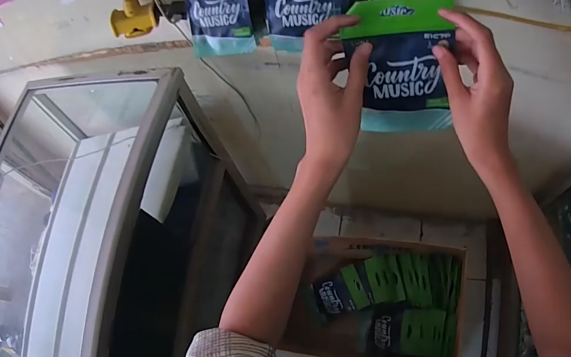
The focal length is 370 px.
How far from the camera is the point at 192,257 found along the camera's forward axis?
75.7 cm

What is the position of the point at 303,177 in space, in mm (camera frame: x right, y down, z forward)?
(16, -1, 331)

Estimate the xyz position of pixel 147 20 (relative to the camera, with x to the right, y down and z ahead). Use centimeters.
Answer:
(-25.0, -27.4, 56.9)

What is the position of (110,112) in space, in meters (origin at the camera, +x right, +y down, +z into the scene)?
(-0.505, -0.189, 0.951)

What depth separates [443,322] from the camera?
617 mm

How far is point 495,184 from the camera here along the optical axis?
27.9 cm

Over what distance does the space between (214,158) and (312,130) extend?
0.565 meters

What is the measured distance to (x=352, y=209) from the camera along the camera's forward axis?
4.388 ft

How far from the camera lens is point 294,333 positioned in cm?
81.9

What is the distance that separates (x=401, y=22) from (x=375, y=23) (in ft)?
0.073

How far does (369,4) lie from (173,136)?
54.5 cm

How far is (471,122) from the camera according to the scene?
27.4 centimetres

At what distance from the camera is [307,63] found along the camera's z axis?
29.0cm

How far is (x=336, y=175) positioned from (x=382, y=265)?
1.565ft

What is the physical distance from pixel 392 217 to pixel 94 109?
1.095 m

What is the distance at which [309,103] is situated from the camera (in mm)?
304

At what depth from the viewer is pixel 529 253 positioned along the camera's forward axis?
0.878 feet

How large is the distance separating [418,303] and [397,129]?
0.453 metres
